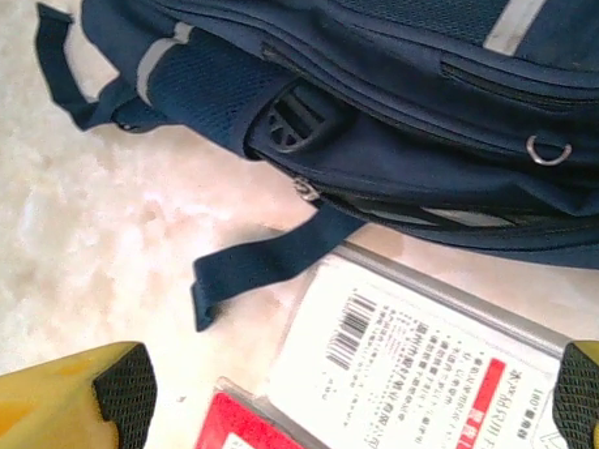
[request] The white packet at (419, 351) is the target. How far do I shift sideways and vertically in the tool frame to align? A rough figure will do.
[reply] right 3 cm, down 9 cm
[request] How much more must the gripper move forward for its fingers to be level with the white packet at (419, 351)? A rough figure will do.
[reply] around 9 cm
